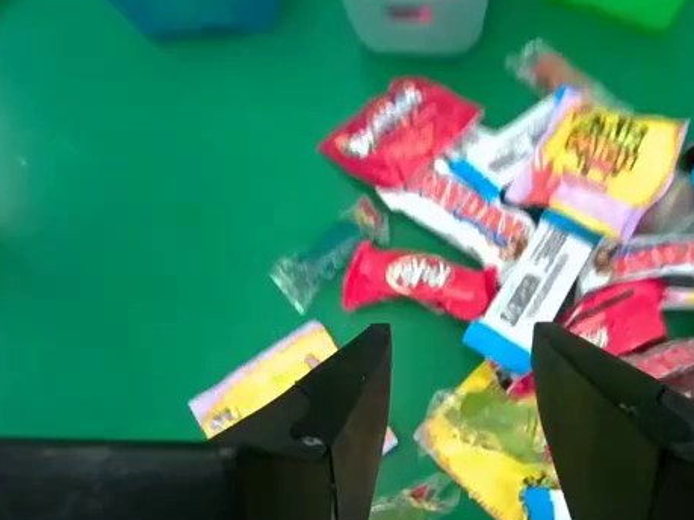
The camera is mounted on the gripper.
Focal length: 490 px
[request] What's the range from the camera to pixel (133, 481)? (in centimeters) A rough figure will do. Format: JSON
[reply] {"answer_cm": 4}
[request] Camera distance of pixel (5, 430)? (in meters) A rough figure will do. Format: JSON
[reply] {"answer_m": 0.29}
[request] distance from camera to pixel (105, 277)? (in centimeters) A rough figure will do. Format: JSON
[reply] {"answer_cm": 31}
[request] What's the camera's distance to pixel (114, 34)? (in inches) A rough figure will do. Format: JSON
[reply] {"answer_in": 16}
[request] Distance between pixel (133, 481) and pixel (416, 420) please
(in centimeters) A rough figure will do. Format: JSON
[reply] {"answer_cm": 22}
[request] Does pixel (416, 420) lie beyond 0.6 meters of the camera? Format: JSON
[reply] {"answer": false}
